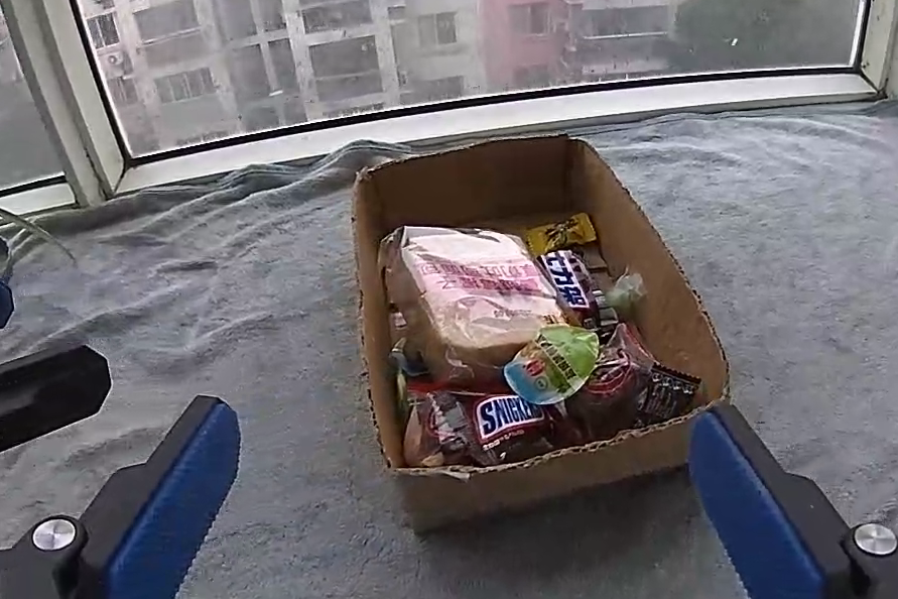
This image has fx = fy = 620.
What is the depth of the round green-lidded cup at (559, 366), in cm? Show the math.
Physical span: about 3.4 cm
Edge pixels: (531, 341), (581, 387)
Span in the image = sqrt((581 - 531)^2 + (387 - 341)^2) = 68 px
Depth = focal length * physical span / span in the image = 620 * 3.4 / 68 = 31.0 cm
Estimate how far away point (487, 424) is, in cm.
26.2
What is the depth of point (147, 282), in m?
0.453
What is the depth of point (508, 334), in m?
0.316
